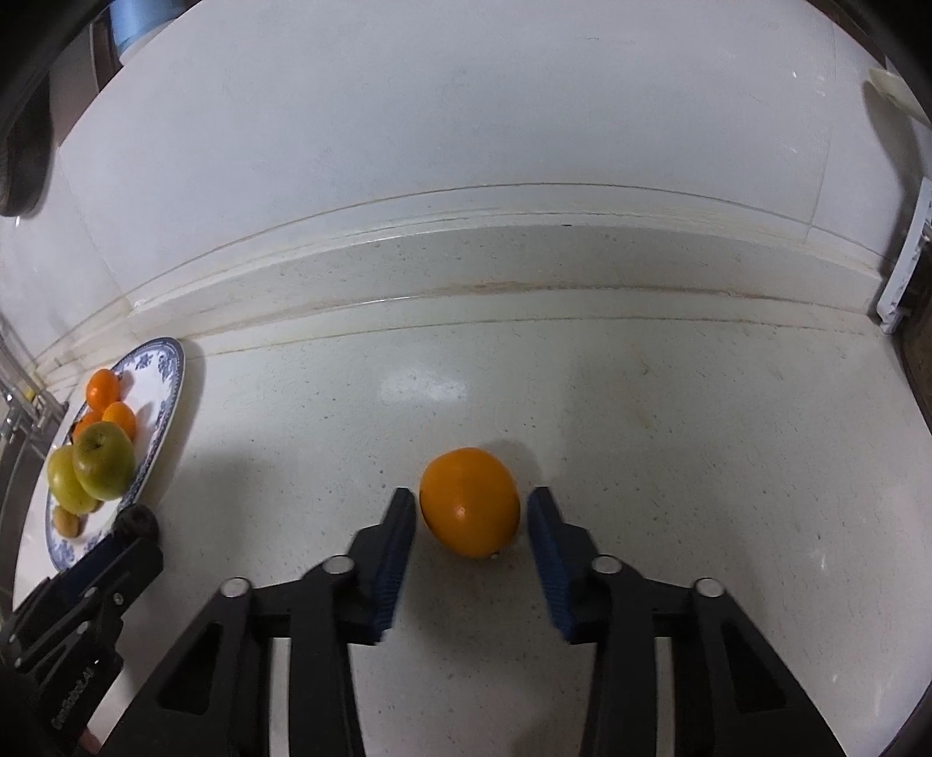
To fit around the orange @ (470, 505), the fingers should spread 31 mm.
